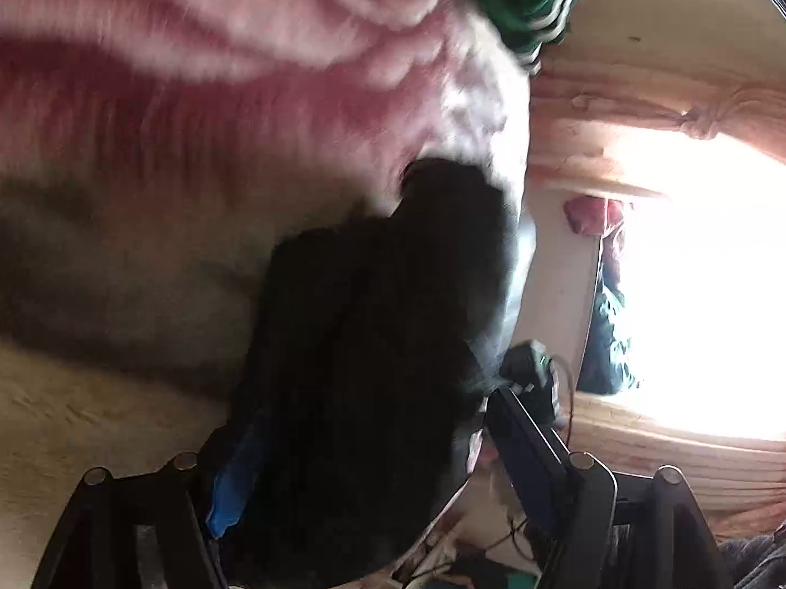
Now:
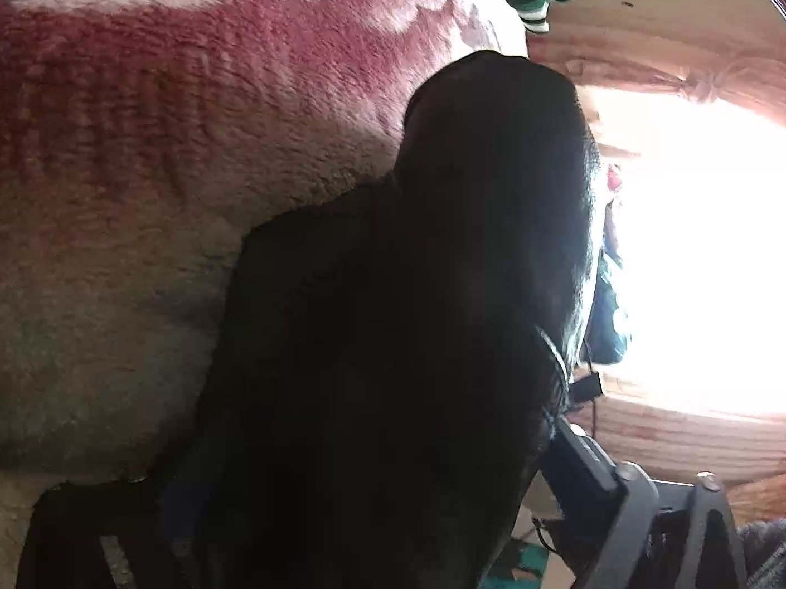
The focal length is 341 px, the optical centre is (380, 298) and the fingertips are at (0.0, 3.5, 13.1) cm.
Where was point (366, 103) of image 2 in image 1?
[362, 145]
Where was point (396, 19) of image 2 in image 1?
[389, 77]
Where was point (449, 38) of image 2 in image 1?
[440, 85]
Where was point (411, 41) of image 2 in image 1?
[402, 93]
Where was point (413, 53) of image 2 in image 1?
[403, 104]
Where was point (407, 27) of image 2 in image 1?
[398, 83]
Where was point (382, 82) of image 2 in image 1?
[375, 129]
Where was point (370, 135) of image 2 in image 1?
[364, 169]
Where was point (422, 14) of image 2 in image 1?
[414, 68]
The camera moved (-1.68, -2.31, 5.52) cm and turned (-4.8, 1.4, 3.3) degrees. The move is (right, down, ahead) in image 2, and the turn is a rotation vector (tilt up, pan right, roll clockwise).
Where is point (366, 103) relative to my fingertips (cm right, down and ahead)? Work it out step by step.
Match in image 1: (362, 145)
Lens distortion: too large to triangulate
Depth ~ 13.6 cm
Right of the camera ~ -0.6 cm
Down from the camera ~ -8.8 cm
From the fingertips = (right, down, depth) - fingertips = (-0.6, -8.8, 13.6) - (0.0, 3.5, 13.1) = (-0.6, -12.3, 0.5) cm
Between the fingers? no
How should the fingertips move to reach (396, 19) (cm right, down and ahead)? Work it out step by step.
Match in image 1: (389, 77)
Lens distortion: too large to triangulate
Depth ~ 14.3 cm
Right of the camera ~ 0.9 cm
Down from the camera ~ -15.6 cm
From the fingertips = (right, down, depth) - fingertips = (0.9, -15.6, 14.3) - (0.0, 3.5, 13.1) = (0.9, -19.1, 1.2) cm
Between the fingers? no
